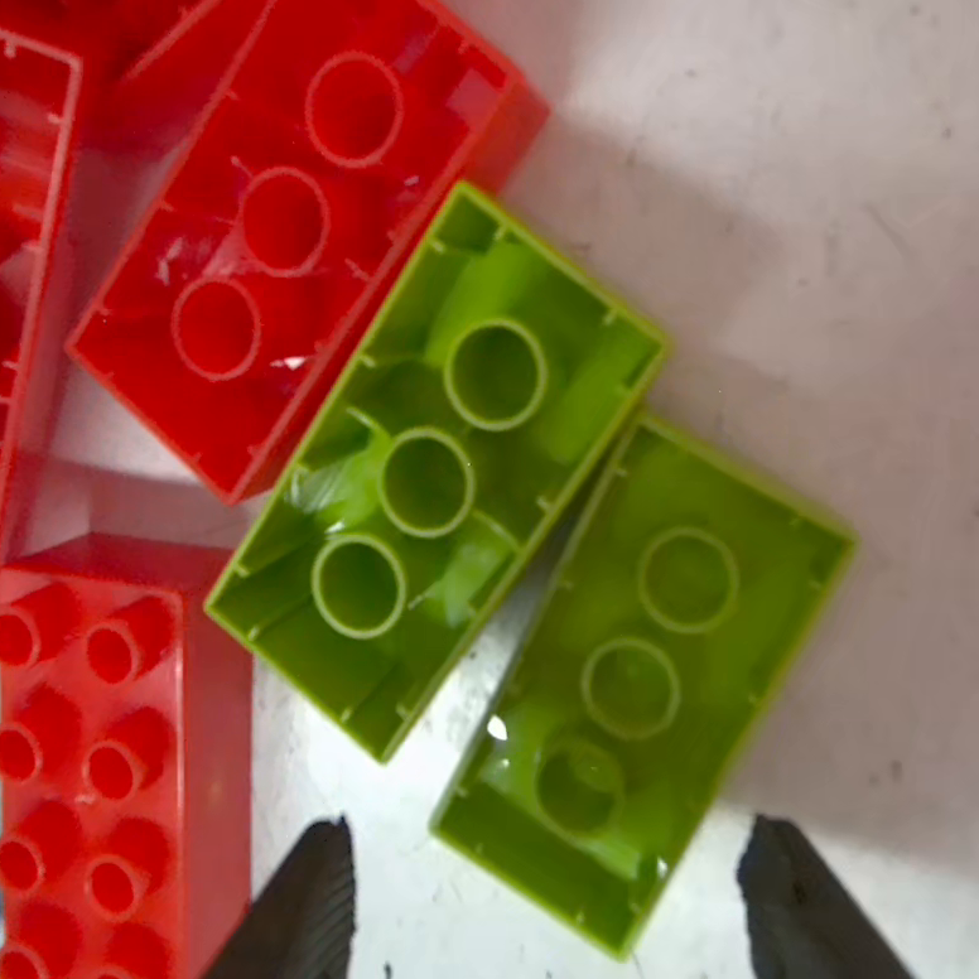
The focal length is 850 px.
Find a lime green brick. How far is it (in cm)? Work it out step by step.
Pixel: (700, 569)
Opposite edges: (516, 888), (751, 473)
Size in pixels = √((751 - 516)² + (888 - 473)²) = 477 px
Real size ≈ 6.4 cm
Distance = focal length · real size / size in pixels = 850 · 6.4 / 477 = 11.4 cm
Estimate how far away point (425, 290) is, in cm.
11.3
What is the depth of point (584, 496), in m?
0.120
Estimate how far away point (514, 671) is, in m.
0.119
